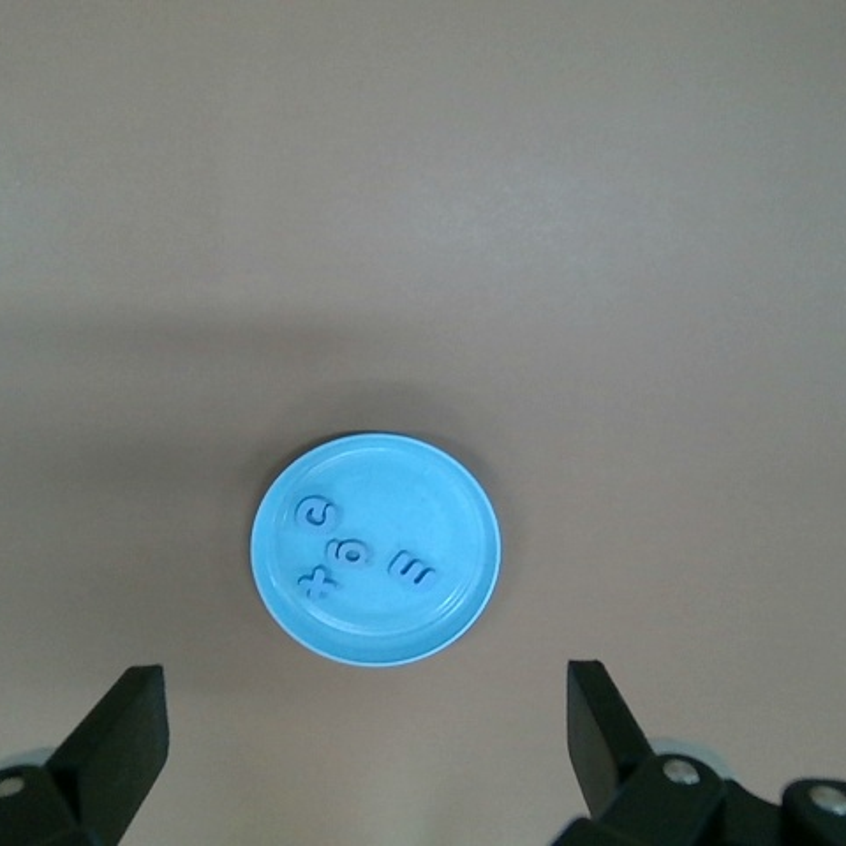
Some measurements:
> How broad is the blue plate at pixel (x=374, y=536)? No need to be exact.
Probably around 20 cm.
